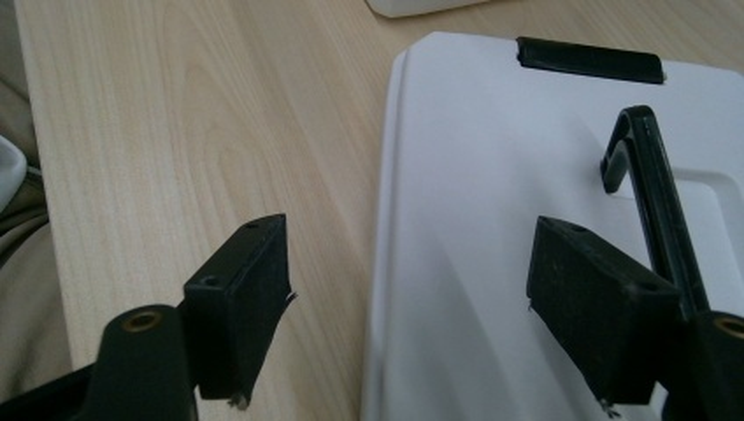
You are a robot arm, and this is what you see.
Farther one, the black handle or the black latch?

The black latch

what length is the black latch
Report lengths in millimetres. A rough figure will do. Spell it out.

Sixty-eight millimetres

